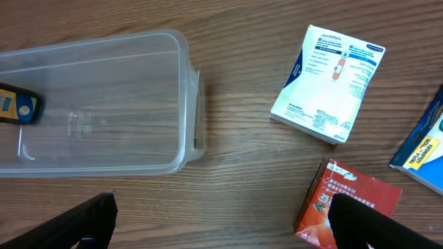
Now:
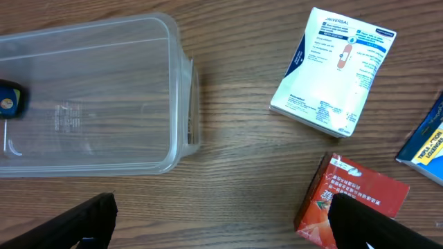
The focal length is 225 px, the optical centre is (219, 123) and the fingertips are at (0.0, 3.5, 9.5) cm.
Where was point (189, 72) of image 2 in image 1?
[196, 82]
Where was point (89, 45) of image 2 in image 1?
[104, 57]
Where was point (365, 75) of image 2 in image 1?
[358, 86]
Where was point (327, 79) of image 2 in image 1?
[323, 89]
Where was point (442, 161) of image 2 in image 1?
[431, 166]
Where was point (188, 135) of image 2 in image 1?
[194, 140]
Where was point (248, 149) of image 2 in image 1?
[249, 154]
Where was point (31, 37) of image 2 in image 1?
[48, 50]
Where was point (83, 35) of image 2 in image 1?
[100, 48]
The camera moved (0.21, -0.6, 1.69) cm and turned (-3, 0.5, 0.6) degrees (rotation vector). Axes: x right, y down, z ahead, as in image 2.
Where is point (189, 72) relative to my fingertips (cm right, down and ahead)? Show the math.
Same point in image 1: (196, 82)
Lens distortion: small
Without the rotation = (196, 82) rotated by (3, -0.5, -0.6) degrees = (193, 70)
Shift in x = 193 - 189 = 4 px, too small to triangulate
Depth by eye ~ 21.8 cm
Right of the camera = (x - centre x) * depth / focal length = (189 - 219) * 21.8 / 225 = -2.9 cm
Down from the camera = (y - centre y) * depth / focal length = (72 - 123) * 21.8 / 225 = -4.9 cm
Offset = (right, down, depth) - fingertips = (-2.9, -4.9, 21.8) - (0.0, 3.5, 9.5) = (-2.9, -8.4, 12.3) cm
Between the fingers? no
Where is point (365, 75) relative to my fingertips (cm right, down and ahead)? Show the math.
Same point in image 1: (358, 86)
Lens distortion: small
Without the rotation = (358, 86) rotated by (3, -0.5, -0.6) degrees = (356, 73)
Shift in x = 356 - 365 = -9 px, too small to triangulate
Depth by eye ~ 20.4 cm
Right of the camera ~ 13.4 cm
Down from the camera ~ -4.4 cm
Offset = (right, down, depth) - fingertips = (13.4, -4.4, 20.4) - (0.0, 3.5, 9.5) = (13.4, -7.9, 10.9) cm
Between the fingers? no
